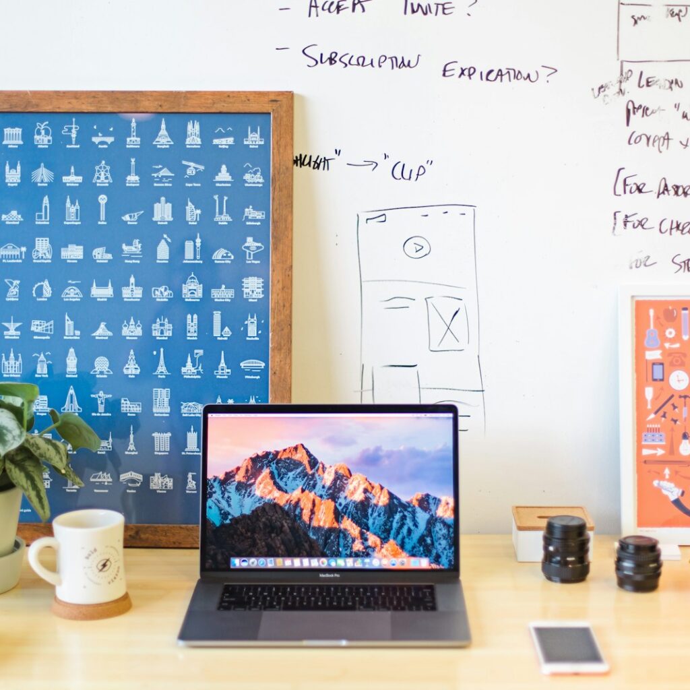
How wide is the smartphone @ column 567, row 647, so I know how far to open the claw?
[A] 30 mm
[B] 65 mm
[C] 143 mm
B
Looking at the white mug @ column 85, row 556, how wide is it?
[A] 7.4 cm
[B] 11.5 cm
B
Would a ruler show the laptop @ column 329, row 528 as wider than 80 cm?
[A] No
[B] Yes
A
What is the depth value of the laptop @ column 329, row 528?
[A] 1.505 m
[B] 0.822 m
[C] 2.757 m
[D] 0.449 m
A
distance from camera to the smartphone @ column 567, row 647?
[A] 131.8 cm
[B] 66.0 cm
A
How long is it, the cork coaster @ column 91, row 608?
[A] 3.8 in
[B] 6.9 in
A
